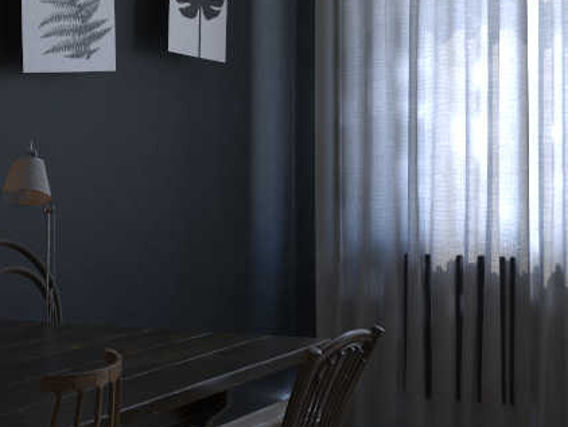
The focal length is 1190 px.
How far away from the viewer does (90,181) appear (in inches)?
161

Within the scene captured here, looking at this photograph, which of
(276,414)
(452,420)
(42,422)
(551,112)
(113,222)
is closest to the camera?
(42,422)

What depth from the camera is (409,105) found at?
494 centimetres

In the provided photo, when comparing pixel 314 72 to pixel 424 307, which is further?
pixel 314 72

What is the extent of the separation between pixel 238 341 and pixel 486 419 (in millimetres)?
2301

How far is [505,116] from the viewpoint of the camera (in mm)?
4802

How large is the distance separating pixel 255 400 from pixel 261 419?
0.08 meters

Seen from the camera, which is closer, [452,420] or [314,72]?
[452,420]

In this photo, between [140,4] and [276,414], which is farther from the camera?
[276,414]

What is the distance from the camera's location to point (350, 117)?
5.12m

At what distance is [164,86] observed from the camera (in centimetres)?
446

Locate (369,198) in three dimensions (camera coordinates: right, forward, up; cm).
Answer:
(36, 508, 6)

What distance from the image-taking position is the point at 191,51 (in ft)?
14.5

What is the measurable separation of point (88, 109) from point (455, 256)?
1.70 meters

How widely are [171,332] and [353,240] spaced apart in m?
2.24

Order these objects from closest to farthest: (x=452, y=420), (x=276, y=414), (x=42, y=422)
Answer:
1. (x=42, y=422)
2. (x=452, y=420)
3. (x=276, y=414)

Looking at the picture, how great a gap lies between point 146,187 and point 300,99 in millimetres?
1231

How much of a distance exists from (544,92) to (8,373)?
281cm

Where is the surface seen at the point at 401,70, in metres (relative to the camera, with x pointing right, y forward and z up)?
(0.50, 5.00, 0.60)

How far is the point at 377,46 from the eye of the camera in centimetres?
504

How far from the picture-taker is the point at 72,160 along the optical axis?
3988mm

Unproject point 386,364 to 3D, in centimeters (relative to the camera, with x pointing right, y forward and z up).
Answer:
(43, 504, -63)

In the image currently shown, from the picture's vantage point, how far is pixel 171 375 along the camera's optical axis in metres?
2.40
